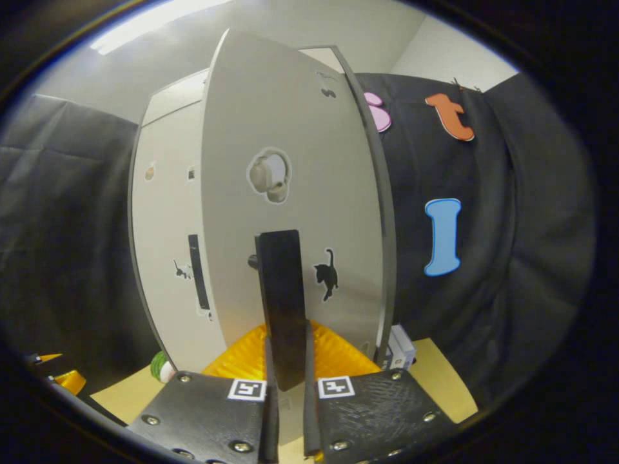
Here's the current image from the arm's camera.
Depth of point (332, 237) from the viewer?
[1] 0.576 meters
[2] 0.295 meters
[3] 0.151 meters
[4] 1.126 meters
[3] 0.151 meters
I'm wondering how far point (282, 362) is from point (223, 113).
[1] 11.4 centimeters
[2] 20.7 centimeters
[2] 20.7 centimeters
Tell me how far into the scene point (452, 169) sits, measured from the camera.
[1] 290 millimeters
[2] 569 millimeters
[1] 290 millimeters
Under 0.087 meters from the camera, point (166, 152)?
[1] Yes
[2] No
[2] No
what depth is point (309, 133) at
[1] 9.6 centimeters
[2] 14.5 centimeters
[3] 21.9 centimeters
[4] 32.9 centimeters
[2] 14.5 centimeters
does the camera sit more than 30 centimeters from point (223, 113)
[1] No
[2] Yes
[1] No
